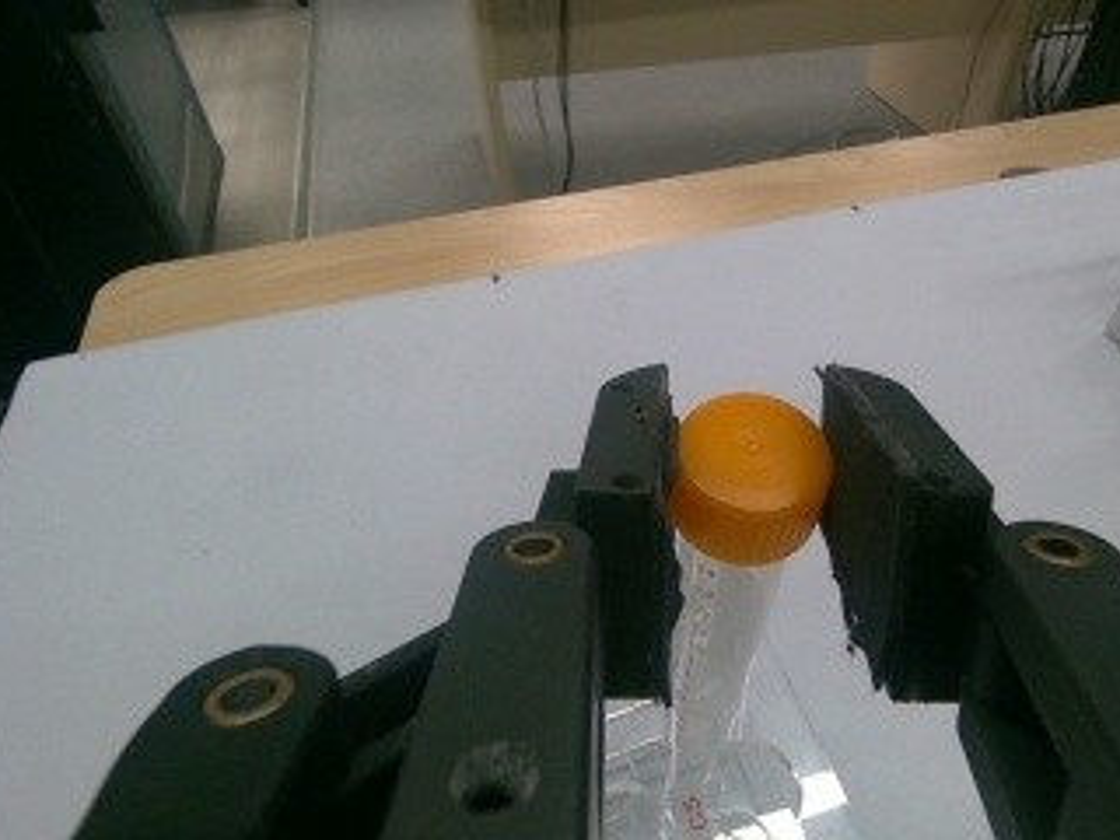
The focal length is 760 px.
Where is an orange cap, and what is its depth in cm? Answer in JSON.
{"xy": [754, 446], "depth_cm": 9.6}
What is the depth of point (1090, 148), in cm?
52.0
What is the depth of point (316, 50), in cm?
246.7
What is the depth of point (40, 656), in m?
0.228
